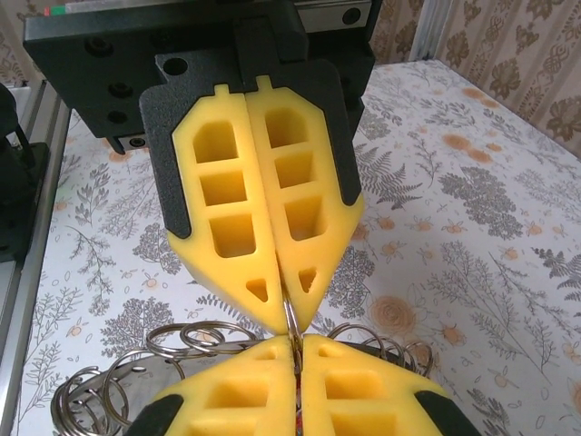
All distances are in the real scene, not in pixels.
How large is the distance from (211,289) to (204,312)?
244 mm

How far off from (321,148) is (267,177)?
0.054 ft

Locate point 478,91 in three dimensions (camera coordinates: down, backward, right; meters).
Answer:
(-0.235, -0.653, 0.345)

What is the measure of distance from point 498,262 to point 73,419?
403mm

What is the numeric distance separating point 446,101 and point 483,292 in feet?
1.309

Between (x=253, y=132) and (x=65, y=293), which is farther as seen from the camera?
(x=65, y=293)

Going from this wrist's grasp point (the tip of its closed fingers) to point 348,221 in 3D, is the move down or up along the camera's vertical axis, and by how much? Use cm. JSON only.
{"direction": "up", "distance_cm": 3.5}

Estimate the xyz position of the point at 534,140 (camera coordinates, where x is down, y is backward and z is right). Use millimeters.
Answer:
(-120, -544, 374)

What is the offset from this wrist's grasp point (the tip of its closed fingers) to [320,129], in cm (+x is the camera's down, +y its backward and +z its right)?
(-5.9, -0.1, 0.6)

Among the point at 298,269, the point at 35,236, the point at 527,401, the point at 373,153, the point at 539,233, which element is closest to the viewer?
the point at 298,269

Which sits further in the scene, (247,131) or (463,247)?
(463,247)

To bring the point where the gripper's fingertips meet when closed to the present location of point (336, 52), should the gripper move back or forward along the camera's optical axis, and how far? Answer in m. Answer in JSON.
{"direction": "forward", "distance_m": 0.034}

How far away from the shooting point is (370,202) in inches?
16.97

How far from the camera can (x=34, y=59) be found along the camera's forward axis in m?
0.093

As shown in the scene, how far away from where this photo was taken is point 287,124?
9.7cm

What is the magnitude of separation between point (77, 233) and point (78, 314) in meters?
0.103

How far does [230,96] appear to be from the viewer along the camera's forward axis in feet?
0.300

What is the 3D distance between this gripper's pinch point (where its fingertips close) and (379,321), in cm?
24.8

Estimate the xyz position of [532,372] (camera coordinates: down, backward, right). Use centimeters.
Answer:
(13.0, -29.4, 20.1)

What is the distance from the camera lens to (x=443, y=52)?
0.777 meters

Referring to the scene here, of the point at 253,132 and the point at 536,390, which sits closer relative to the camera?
the point at 253,132

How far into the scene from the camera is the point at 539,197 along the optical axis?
0.451 m

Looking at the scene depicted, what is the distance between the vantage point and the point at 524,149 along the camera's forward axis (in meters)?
0.526

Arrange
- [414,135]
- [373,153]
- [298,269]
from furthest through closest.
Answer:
1. [414,135]
2. [373,153]
3. [298,269]

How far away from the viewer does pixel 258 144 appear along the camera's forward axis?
0.091 meters

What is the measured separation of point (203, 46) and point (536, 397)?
1.126ft

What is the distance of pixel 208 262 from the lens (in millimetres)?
86
